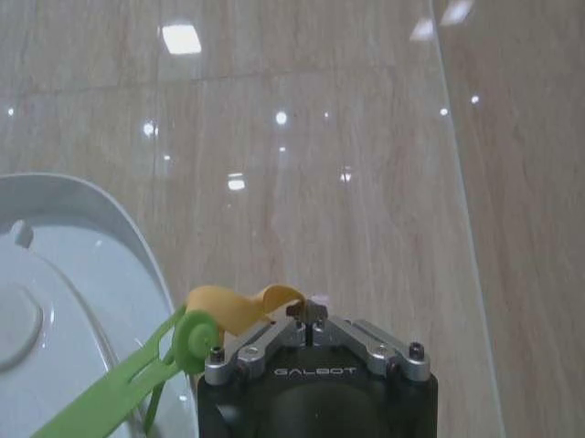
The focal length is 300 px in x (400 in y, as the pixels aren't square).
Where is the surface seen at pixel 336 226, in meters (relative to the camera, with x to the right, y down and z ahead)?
(0.092, 0.008, 0.651)

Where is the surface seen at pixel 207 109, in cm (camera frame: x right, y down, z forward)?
(-20.7, -20.1, 70.3)

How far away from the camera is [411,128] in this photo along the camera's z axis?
2.247 feet

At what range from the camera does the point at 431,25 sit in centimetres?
73.2

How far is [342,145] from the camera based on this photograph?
0.683 m

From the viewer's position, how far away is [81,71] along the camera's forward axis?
730 millimetres

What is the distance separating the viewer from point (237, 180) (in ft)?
2.195

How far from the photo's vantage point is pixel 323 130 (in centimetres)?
68.9

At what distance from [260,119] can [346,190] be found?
0.237 m

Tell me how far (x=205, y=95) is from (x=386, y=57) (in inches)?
17.42

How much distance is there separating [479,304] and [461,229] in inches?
4.86

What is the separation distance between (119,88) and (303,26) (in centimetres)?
46.5

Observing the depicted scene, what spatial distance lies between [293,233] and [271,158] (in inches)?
5.56

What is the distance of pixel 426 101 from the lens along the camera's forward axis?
69.6cm

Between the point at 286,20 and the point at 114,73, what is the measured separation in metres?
0.436

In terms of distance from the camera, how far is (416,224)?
65.0cm

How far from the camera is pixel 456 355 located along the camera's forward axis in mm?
603

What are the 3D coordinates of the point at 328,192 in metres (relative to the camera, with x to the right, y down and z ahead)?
(0.075, -0.049, 0.664)
